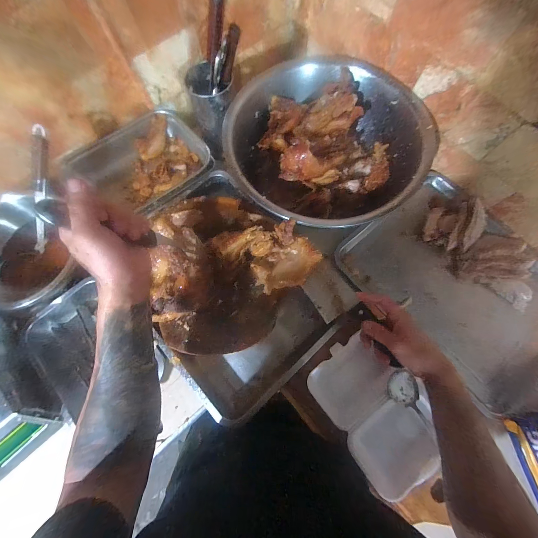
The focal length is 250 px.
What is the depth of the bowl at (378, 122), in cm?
54.3
